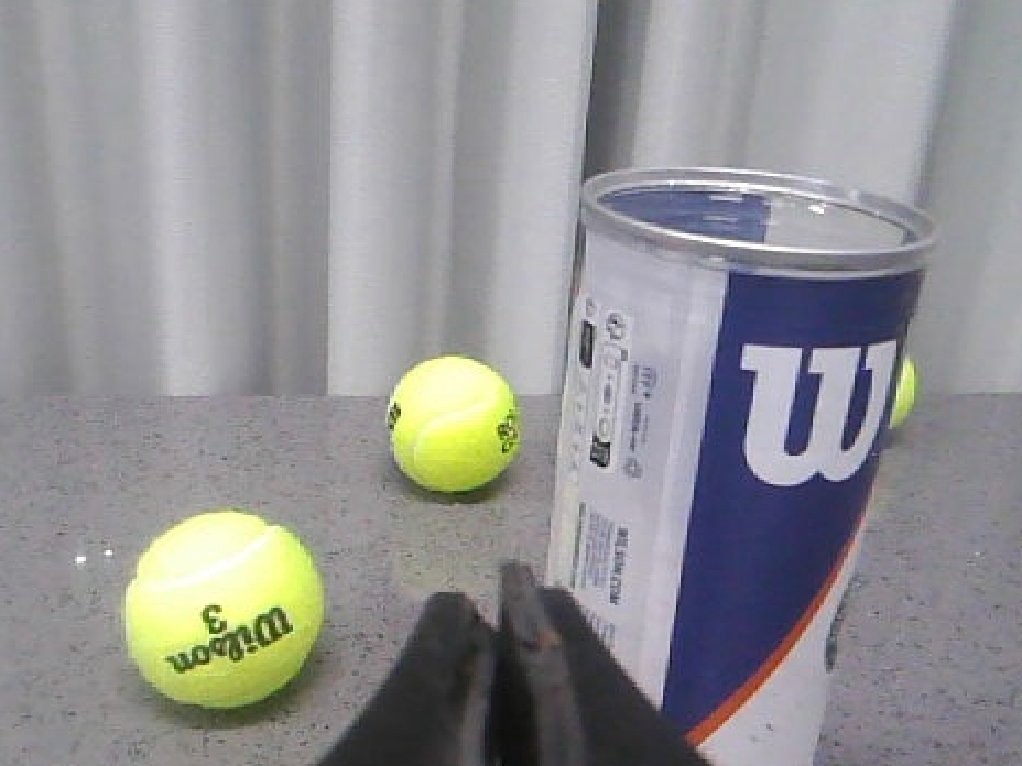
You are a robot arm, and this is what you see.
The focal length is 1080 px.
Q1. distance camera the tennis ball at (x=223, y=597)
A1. 14.0 inches or so.

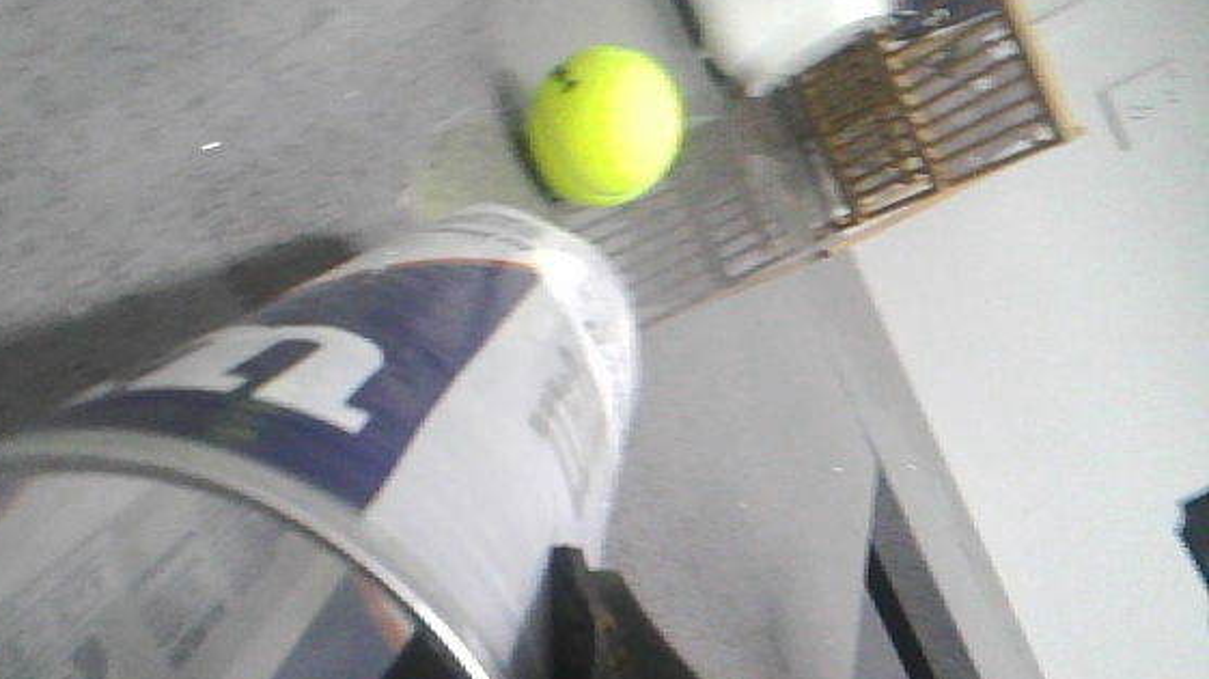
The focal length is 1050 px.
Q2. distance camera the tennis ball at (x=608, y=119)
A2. 17.0 inches or so.

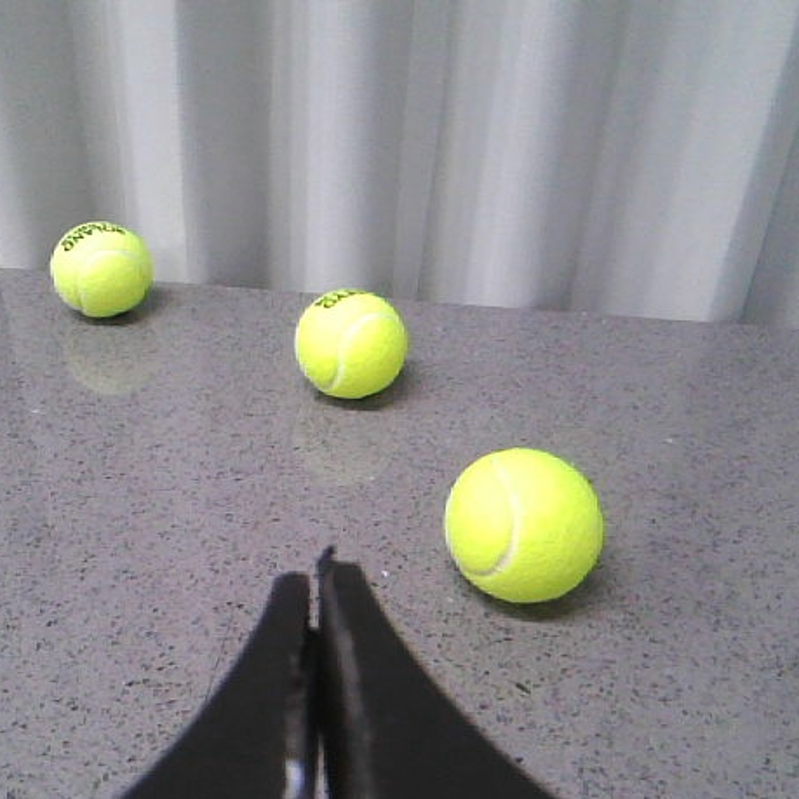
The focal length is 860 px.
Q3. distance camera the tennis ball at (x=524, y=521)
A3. 13.9 inches or so.

